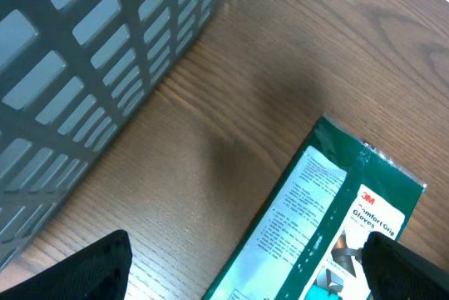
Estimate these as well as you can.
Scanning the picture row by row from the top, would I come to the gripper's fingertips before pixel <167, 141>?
no
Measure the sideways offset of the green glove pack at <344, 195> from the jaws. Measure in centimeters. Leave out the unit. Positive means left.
-10.3
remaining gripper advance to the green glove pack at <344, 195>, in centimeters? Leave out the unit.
16.0
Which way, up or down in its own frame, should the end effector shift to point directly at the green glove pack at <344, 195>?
down
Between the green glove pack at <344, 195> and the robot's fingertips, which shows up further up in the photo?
the green glove pack at <344, 195>
